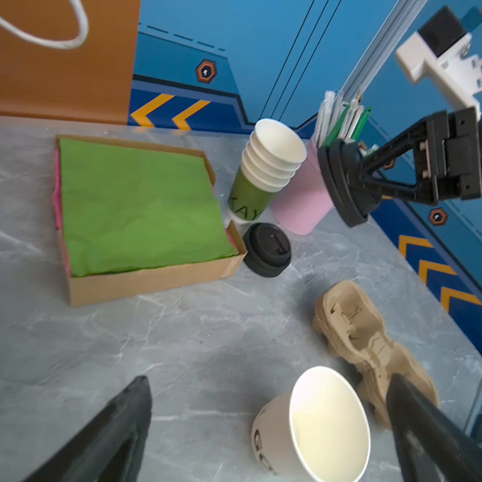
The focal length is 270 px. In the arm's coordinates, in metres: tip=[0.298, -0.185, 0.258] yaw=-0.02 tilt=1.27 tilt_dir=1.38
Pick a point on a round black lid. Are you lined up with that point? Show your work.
Round black lid: at (268, 258)
Spot straight below the gripper: (144, 465)
Error right in the image ≈ 0.106 m
Error up in the image ≈ 0.246 m
Image right, in the arm's axes = (cos(yaw), sin(yaw)) = (cos(-0.02), sin(-0.02)) = (1.000, -0.020)
Image up, in the arm's axes = (-sin(yaw), cos(yaw)) = (0.020, 1.000)
Move = error right × image right + error up × image up = 0.106 × (1.000, -0.020) + 0.246 × (0.020, 1.000) = (0.111, 0.244) m
New position = tip + move = (0.298, -0.185) + (0.111, 0.244) = (0.409, 0.059) m
Distance to move = √(0.111² + 0.244²) = 0.268 m
Lined up (within 0.02 m)? 0.268 ≥ 0.02, so no
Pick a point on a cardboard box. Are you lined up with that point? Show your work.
Cardboard box: at (96, 288)
Spot straight below the gripper: (144, 465)
Error right in the image ≈ -0.096 m
Error up in the image ≈ 0.132 m
Image right, in the arm's axes = (cos(yaw), sin(yaw)) = (cos(-0.02), sin(-0.02)) = (1.000, -0.020)
Image up, in the arm's axes = (-sin(yaw), cos(yaw)) = (0.020, 1.000)
Move = error right × image right + error up × image up = -0.096 × (1.000, -0.020) + 0.132 × (0.020, 1.000) = (-0.093, 0.134) m
New position = tip + move = (0.298, -0.185) + (-0.093, 0.134) = (0.205, -0.051) m
Distance to move = √((-0.093)² + 0.134²) = 0.163 m
Lined up (within 0.02 m)? 0.163 ≥ 0.02, so no
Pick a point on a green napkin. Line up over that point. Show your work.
Green napkin: at (141, 211)
Spot straight below the gripper: (144, 465)
Error right in the image ≈ -0.085 m
Error up in the image ≈ 0.235 m
Image right, in the arm's axes = (cos(yaw), sin(yaw)) = (cos(-0.02), sin(-0.02)) = (1.000, -0.020)
Image up, in the arm's axes = (-sin(yaw), cos(yaw)) = (0.020, 1.000)
Move = error right × image right + error up × image up = -0.085 × (1.000, -0.020) + 0.235 × (0.020, 1.000) = (-0.080, 0.237) m
New position = tip + move = (0.298, -0.185) + (-0.080, 0.237) = (0.218, 0.052) m
Distance to move = √((-0.080)² + 0.237²) = 0.250 m
Lined up before moving (within 0.02 m)? 0.250 ≥ 0.02, so no
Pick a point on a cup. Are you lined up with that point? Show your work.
Cup: at (310, 436)
Spot straight below the gripper: (144, 465)
Error right in the image ≈ 0.164 m
Error up in the image ≈ 0.029 m
Image right, in the arm's axes = (cos(yaw), sin(yaw)) = (cos(-0.02), sin(-0.02)) = (1.000, -0.020)
Image up, in the arm's axes = (-sin(yaw), cos(yaw)) = (0.020, 1.000)
Move = error right × image right + error up × image up = 0.164 × (1.000, -0.020) + 0.029 × (0.020, 1.000) = (0.165, 0.026) m
New position = tip + move = (0.298, -0.185) + (0.165, 0.026) = (0.463, -0.159) m
Distance to move = √(0.165² + 0.026²) = 0.167 m
Lined up (within 0.02 m)? 0.167 ≥ 0.02, so no
